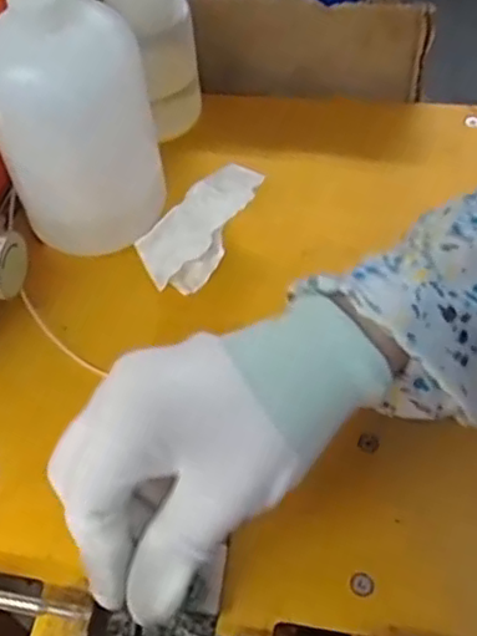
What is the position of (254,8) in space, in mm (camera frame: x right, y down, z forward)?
(11, -195, 451)

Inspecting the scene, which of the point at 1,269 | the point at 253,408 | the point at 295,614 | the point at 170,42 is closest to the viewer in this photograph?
the point at 253,408

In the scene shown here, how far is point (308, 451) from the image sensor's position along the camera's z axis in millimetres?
260

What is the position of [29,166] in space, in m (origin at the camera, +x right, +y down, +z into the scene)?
(-0.103, -0.075, 0.355)

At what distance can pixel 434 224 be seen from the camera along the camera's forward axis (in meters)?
0.305

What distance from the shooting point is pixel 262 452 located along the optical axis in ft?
0.846

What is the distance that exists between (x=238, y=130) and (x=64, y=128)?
0.137 metres

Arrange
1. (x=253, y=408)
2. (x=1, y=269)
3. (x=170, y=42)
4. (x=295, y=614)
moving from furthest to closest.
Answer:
(x=170, y=42), (x=1, y=269), (x=295, y=614), (x=253, y=408)

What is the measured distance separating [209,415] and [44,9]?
191mm

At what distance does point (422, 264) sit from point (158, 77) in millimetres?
241

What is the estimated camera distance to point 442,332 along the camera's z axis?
0.273m

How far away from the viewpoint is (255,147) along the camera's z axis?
445 millimetres

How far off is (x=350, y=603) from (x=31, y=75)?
0.260 m

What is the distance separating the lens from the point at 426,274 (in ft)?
0.908

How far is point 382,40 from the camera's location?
44.7 centimetres

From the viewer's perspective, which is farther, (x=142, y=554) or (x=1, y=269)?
(x=1, y=269)

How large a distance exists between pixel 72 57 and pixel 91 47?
0.010 m

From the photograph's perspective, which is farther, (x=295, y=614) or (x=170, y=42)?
(x=170, y=42)

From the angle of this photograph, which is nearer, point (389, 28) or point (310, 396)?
point (310, 396)

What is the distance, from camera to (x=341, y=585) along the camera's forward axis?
313 mm

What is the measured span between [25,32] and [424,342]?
212mm

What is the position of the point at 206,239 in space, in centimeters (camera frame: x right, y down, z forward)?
(-1.7, -4.2, 39.1)

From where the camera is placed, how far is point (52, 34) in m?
0.316
